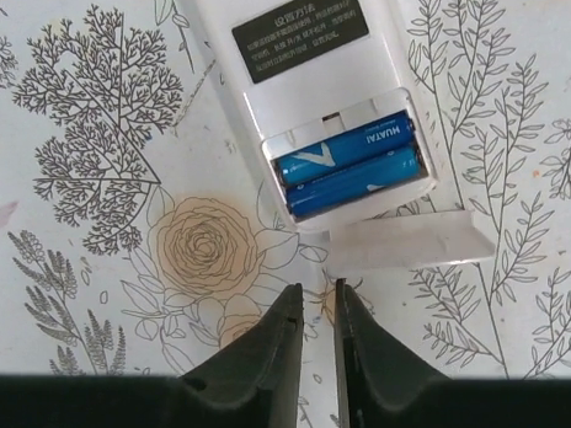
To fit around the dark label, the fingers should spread 0.017 metres.
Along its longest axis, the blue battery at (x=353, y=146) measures 0.043 metres.
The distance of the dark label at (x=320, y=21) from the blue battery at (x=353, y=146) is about 0.037 metres.
